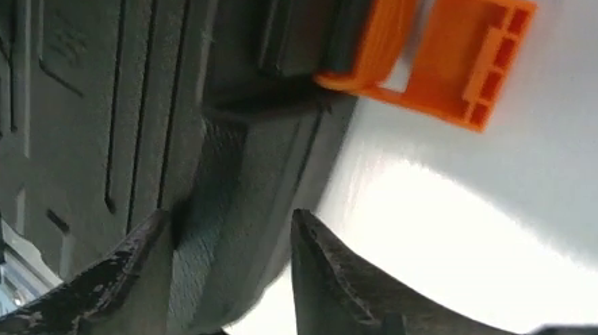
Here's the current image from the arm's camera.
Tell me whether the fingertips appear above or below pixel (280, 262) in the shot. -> above
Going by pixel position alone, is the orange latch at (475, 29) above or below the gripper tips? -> above
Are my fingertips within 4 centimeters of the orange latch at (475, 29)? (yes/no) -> no
